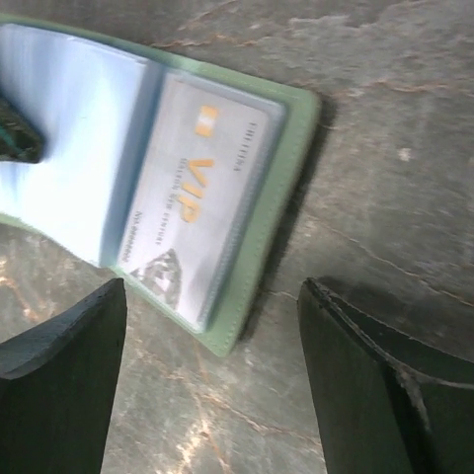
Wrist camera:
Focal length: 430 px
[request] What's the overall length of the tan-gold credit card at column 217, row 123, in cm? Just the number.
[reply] 9.0
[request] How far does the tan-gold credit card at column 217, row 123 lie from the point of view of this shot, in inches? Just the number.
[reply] 6.2
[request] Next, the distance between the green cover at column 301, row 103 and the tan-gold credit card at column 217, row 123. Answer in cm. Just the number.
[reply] 3.1
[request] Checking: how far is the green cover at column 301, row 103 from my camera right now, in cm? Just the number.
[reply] 14.8
